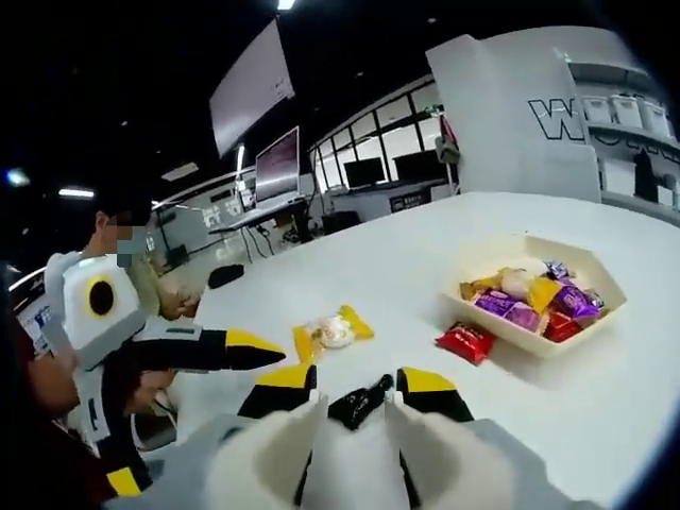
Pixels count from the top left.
[request] Estimate how far from the lens the surface at (183, 257) is. Measure in centimetres. Just the number.
[reply] 474.1
[request] If you measured from the camera, how much farther would the surface at (439, 101) be than the surface at (414, 292)? Measure in centimetres. Just the number.
[reply] 231.8
[request] Which of these is closer to the viewer: the surface at (278, 296) or the surface at (441, 95)?
[reply] surface at (278, 296)
[request] Tell me which of the surface at (539, 205) and the surface at (398, 318) is more distant from the lens.
[reply] surface at (539, 205)
[request] How much is the distance from the surface at (183, 257) to the surface at (398, 318)? Measure in centimetres. Just the number.
[reply] 643.9
